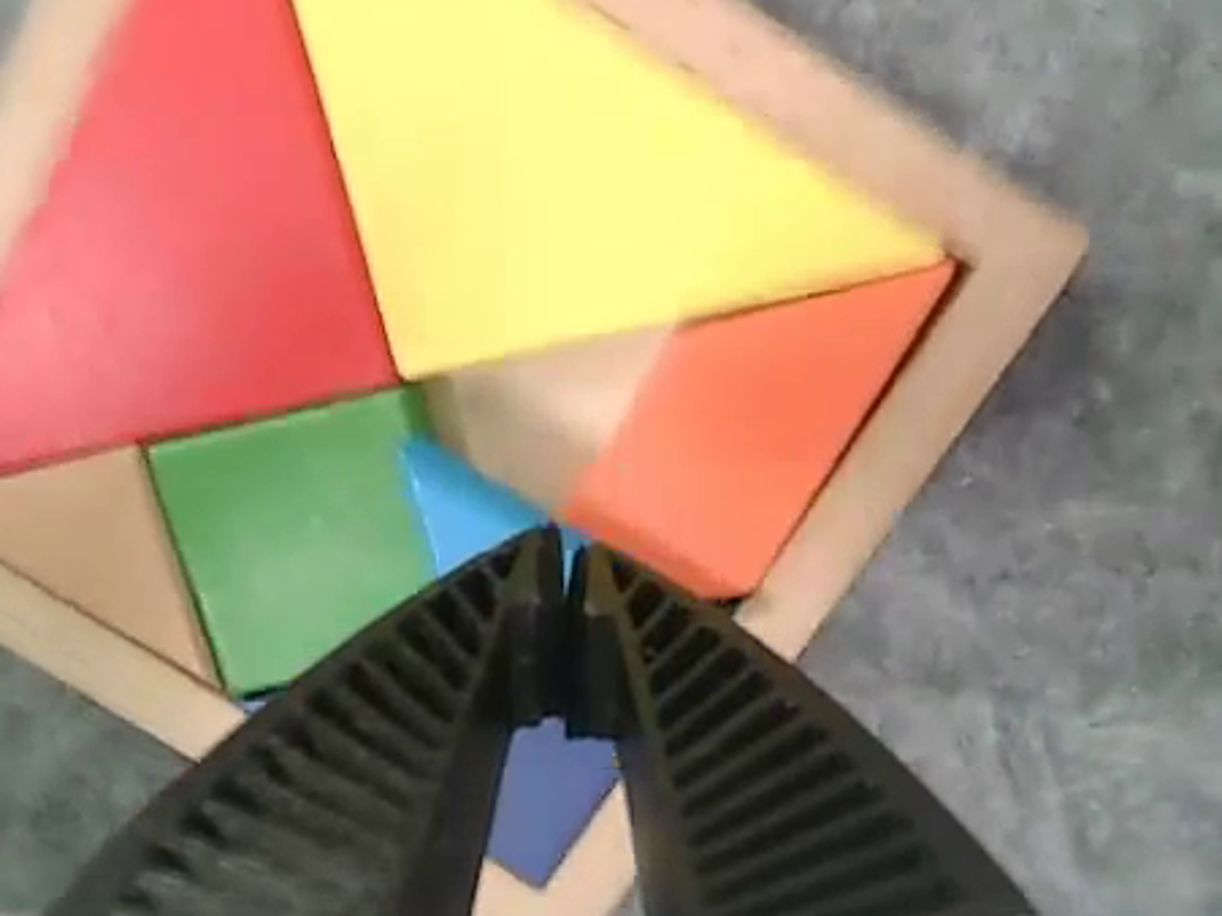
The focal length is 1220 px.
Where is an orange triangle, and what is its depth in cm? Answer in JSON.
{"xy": [735, 437], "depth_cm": 15.3}
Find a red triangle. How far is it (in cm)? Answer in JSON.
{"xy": [177, 245], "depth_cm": 14.9}
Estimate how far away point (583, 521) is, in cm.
15.7
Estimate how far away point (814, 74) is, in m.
0.14
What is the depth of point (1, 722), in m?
0.18
